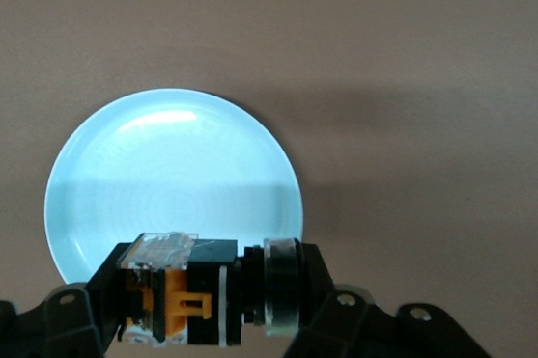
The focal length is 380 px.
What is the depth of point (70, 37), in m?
0.276
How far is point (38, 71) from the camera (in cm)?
27.8
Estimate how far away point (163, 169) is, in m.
0.273
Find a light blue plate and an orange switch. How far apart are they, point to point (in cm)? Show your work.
Light blue plate: at (169, 175), depth ≈ 27.4 cm
Orange switch: at (188, 296), depth ≈ 12.4 cm
Difference across the image ≈ 4.1 cm
Depth difference = 27.4 − 12.4 = 15.0 cm
Straight-line distance = √(difference across the image² + depth difference²) = √(4.1² + 15.0²) = 15.6 cm
